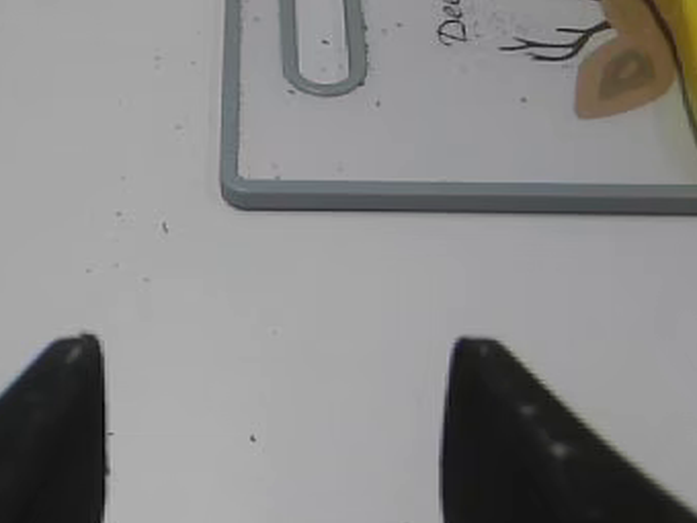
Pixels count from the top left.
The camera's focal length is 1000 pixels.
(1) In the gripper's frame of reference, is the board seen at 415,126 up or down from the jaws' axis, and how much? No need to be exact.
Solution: 76 millimeters down.
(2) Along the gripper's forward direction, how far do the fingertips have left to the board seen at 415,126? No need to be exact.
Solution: 322 millimeters.
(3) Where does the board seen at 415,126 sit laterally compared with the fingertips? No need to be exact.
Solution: 67 millimeters to the right.
